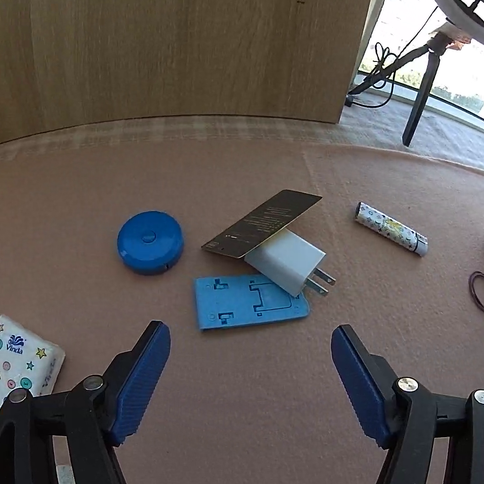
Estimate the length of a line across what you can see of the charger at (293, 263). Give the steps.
True size ≈ 3.7 cm
Endpoints: (278, 285), (309, 243)
Size in the image = √((309 − 278)² + (285 − 243)²) = 52 px
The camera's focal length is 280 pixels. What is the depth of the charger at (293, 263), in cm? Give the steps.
Depth = focal length × true size / size in the image = 280 × 3.7 / 52 = 19.9 cm
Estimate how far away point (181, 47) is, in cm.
23.1
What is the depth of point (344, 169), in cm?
28.3
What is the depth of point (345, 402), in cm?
16.4
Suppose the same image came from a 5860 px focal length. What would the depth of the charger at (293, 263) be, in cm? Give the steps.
Depth = focal length × true size / size in the image = 5860 × 3.7 / 52 = 417.0 cm
